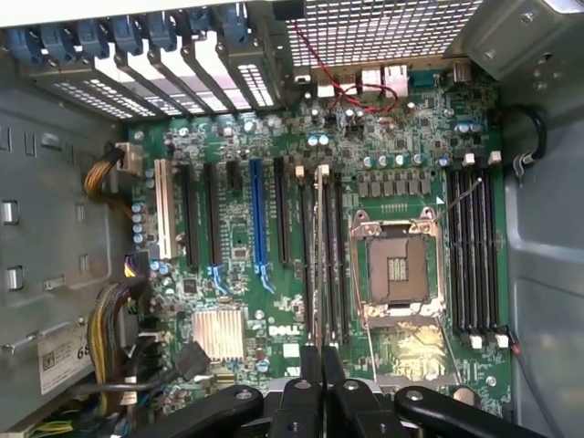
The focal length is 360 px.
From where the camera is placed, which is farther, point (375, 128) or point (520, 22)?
point (375, 128)

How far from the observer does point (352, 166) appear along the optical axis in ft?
1.011

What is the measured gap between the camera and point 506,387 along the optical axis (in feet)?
0.990

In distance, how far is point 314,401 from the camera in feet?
0.298

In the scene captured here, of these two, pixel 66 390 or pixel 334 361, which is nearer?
pixel 334 361

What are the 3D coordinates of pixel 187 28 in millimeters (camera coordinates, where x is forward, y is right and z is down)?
(201, -59, -110)

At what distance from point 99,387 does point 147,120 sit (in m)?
0.219

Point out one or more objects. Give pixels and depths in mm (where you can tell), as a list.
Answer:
- open CPU socket (399,270): 306 mm
- ram (322,246)

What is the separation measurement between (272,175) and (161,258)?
0.391ft

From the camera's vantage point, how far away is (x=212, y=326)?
313 mm

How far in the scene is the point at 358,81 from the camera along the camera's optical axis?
0.294 m

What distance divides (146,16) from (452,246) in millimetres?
272

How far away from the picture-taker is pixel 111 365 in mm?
248

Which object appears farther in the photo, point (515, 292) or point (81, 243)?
point (515, 292)

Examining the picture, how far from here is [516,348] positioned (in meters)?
0.288

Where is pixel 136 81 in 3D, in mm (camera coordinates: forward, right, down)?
(234, -102, -93)

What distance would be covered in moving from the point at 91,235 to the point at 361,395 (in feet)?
0.830

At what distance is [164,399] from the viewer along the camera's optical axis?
32.4 centimetres
